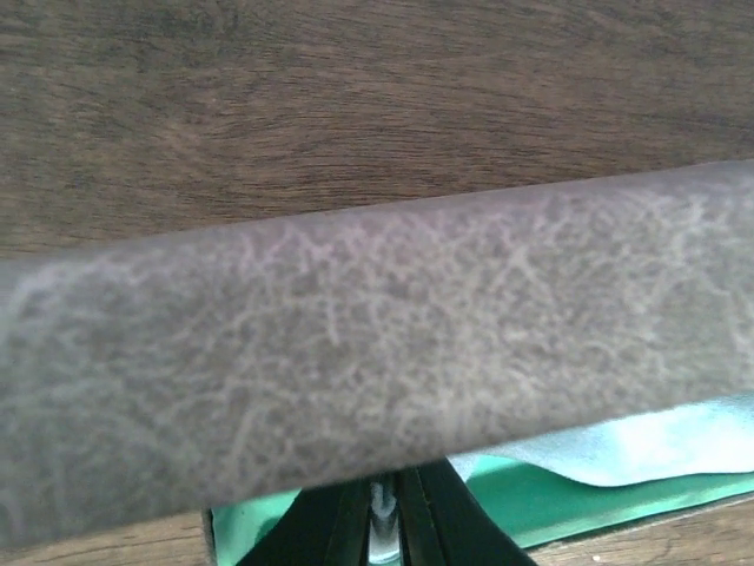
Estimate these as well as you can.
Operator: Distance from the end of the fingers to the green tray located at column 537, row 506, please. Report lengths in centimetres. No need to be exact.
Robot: 4 centimetres
